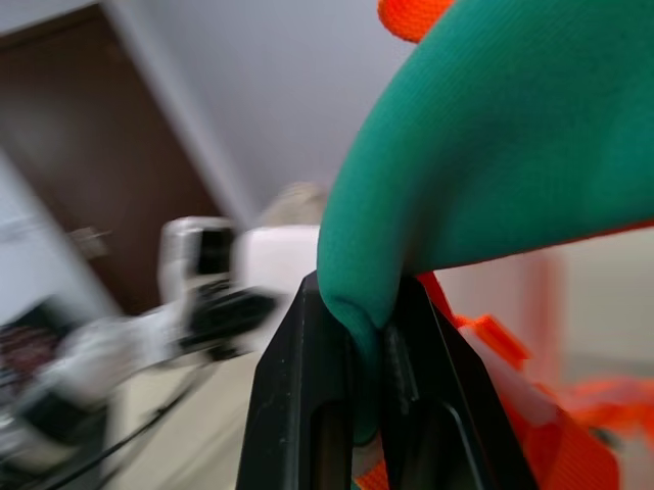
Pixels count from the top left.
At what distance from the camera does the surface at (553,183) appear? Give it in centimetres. 6.9 cm
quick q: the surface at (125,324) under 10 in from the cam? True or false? false
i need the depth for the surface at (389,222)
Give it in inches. 2.5 in
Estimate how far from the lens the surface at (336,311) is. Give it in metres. 0.065 m
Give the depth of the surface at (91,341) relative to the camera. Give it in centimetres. 35.2 cm
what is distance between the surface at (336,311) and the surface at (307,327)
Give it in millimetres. 6 mm
